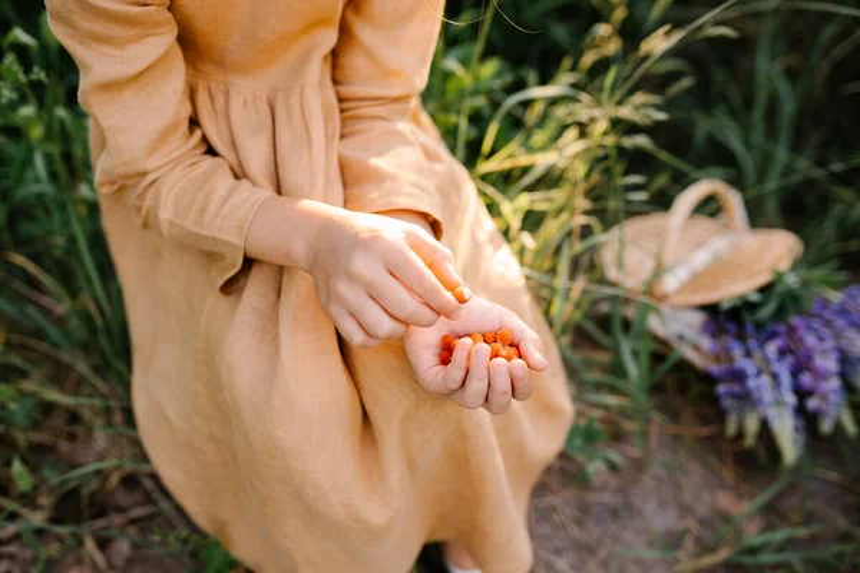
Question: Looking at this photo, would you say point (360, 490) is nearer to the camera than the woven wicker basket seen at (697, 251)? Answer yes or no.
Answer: Yes.

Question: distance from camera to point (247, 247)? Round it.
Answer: 134 cm.

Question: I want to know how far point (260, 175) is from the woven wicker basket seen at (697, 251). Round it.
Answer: 96 cm.

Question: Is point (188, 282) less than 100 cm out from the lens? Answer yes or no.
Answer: No.

